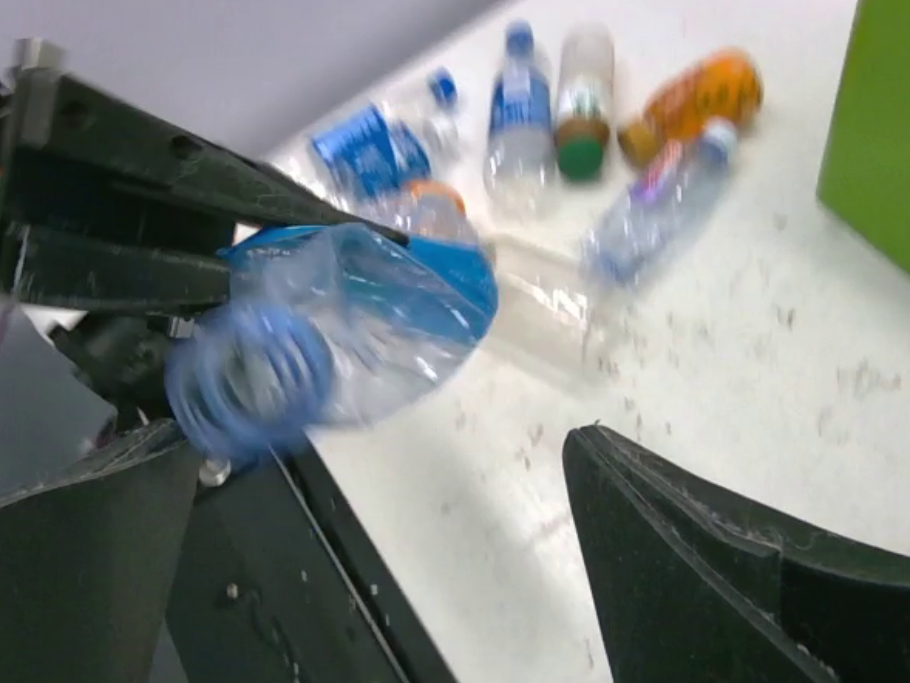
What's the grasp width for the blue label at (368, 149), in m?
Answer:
0.088 meters
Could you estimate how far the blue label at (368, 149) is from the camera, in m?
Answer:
0.648 meters
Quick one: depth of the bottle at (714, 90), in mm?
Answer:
564 millimeters
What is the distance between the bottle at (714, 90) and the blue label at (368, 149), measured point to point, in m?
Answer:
0.309 meters
